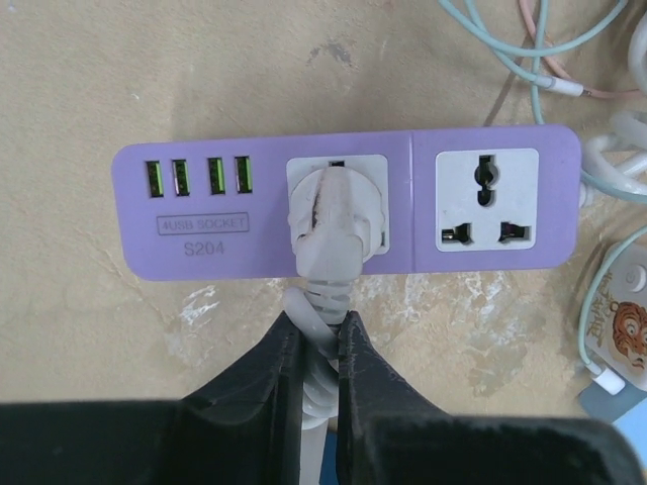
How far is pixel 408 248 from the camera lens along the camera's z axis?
14.8 cm

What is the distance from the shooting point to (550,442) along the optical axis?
0.031 meters

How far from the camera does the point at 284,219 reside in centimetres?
15.0

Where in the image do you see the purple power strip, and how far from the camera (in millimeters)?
(216,227), 152 millimeters

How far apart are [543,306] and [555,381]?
0.158 feet

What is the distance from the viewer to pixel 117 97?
0.195 meters

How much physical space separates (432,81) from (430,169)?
2.76 inches

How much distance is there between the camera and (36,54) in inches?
7.52

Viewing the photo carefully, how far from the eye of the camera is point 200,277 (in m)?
0.157

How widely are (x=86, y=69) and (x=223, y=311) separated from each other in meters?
0.125

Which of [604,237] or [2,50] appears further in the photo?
[604,237]

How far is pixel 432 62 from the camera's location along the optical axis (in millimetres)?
190

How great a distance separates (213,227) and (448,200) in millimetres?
81

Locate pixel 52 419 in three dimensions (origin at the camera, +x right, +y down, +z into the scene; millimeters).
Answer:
(-21, 13, 34)

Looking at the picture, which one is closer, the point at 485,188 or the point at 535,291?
the point at 485,188

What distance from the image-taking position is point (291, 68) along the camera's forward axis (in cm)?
19.2

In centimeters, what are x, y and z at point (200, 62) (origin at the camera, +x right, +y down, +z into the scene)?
(-5.3, -7.8, 19.1)
